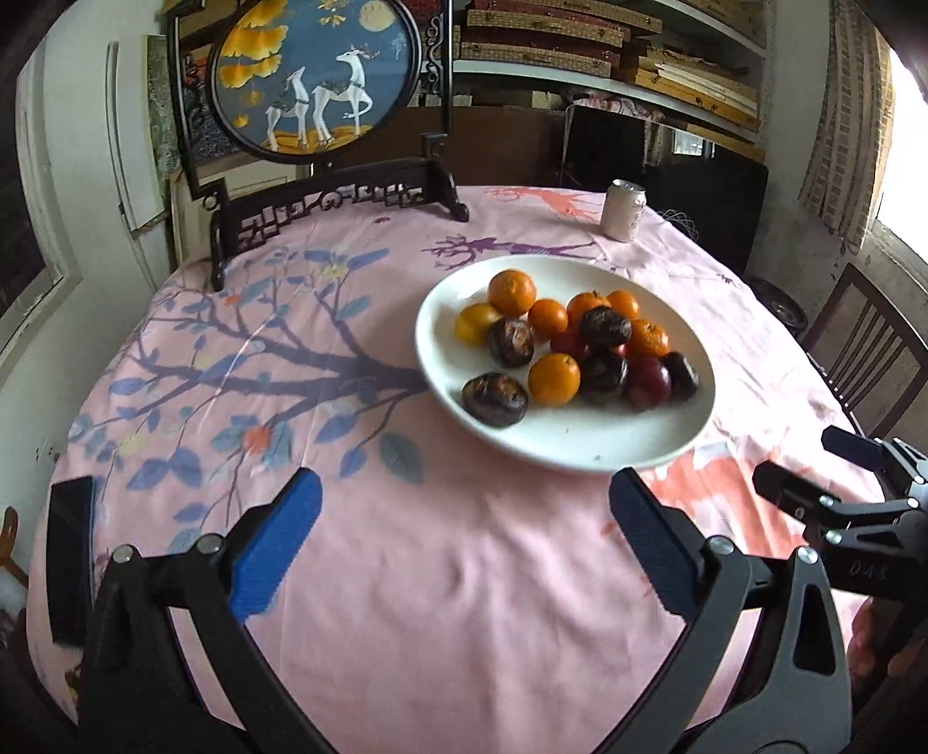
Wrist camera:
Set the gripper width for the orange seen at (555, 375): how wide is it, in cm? ~3.7 cm
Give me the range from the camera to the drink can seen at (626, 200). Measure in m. ~0.454 m
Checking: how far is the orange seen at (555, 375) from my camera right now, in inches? ~9.3 in
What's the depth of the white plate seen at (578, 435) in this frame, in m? ~0.237 m
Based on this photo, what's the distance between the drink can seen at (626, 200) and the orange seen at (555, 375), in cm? ~38.3 cm
